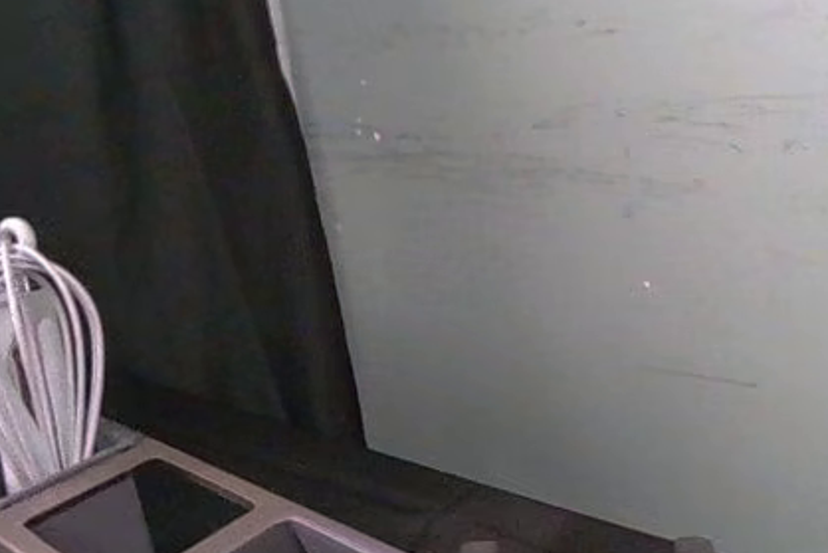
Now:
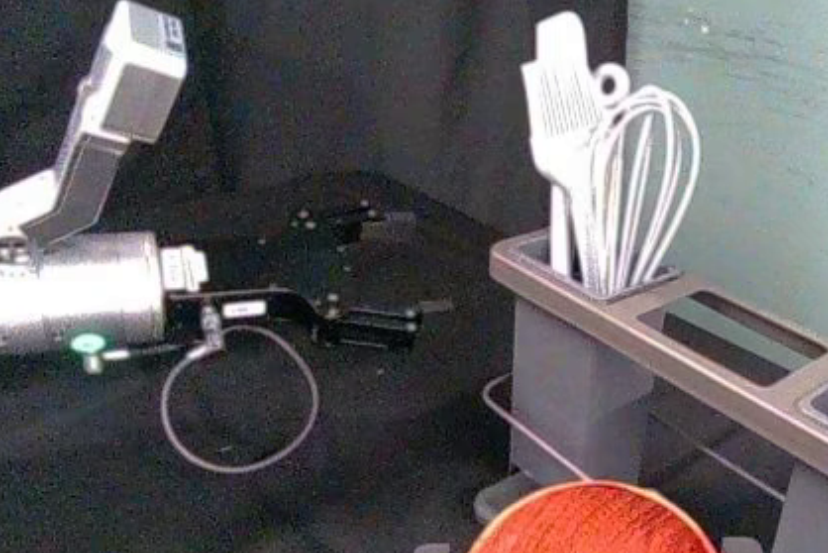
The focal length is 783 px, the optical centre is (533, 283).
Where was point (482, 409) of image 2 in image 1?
out of view
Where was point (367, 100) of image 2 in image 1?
hidden
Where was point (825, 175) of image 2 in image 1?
[521, 256]
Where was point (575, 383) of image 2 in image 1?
out of view
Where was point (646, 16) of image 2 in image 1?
[322, 133]
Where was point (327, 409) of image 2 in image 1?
out of view
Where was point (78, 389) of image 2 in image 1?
out of view
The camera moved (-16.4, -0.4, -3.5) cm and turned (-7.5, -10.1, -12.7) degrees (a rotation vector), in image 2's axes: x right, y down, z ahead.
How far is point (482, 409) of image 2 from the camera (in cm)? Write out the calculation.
Same point in image 1: out of view, so can't triangulate
Estimated depth ≈ 52.3 cm
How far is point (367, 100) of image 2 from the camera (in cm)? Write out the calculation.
Same point in image 1: hidden, so can't triangulate
Estimated depth ≈ 89.3 cm
